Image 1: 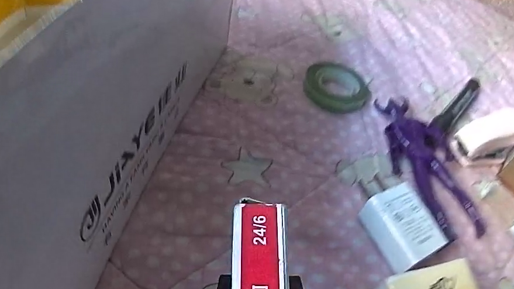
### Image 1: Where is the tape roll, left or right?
right

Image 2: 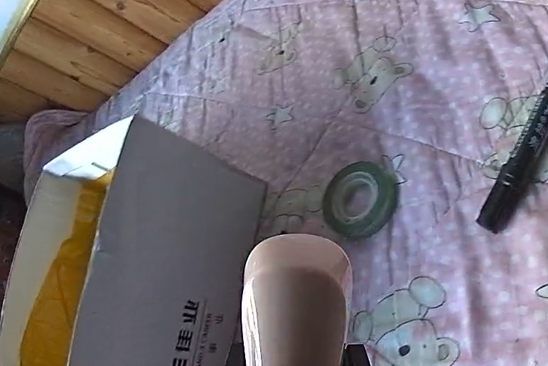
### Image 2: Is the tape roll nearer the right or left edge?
right

